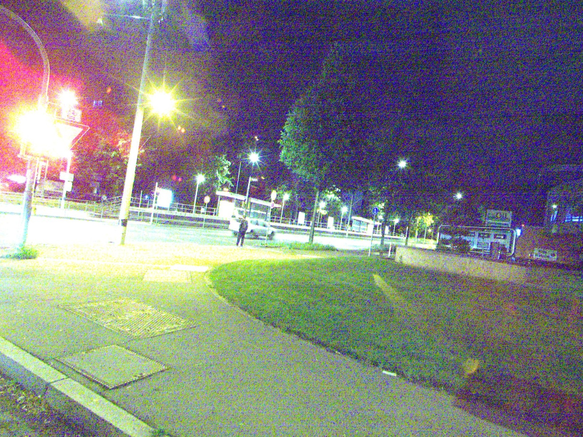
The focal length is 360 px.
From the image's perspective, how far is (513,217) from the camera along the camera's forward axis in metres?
56.6

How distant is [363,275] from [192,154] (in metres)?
54.7

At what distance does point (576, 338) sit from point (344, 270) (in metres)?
4.08

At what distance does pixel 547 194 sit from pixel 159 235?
191 ft

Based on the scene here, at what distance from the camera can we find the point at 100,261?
30.9ft

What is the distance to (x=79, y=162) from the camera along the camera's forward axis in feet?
158

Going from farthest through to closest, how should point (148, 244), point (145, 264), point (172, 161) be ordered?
1. point (172, 161)
2. point (148, 244)
3. point (145, 264)

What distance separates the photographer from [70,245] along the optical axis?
11952mm

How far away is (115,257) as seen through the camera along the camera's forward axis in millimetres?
9984

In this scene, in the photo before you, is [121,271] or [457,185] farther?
[457,185]

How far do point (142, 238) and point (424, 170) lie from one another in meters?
28.4

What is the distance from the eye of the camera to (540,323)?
5.02m

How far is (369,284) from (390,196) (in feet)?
97.8

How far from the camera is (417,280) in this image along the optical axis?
21.8 ft

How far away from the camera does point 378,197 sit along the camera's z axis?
128ft

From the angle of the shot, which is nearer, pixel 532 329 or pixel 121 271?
pixel 532 329

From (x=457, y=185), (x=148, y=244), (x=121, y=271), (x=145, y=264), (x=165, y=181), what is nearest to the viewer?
(x=121, y=271)

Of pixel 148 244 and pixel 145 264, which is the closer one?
pixel 145 264

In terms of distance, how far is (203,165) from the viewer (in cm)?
5645

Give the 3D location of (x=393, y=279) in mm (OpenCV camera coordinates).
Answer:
(1945, 1112, 6775)

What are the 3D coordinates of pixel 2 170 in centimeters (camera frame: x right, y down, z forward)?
(-3928, -630, 5068)

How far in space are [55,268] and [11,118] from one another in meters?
48.0

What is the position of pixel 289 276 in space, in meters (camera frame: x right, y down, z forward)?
(-0.03, 1.20, 7.67)
